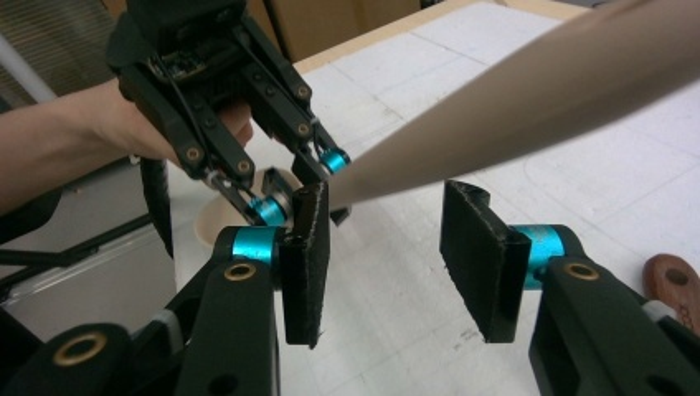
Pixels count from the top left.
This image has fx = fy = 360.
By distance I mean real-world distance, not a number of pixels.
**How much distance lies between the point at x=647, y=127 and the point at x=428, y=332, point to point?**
242 mm

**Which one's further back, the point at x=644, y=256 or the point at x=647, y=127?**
the point at x=647, y=127

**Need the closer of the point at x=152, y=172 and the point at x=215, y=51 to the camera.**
the point at x=215, y=51

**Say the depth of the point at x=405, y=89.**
410 mm

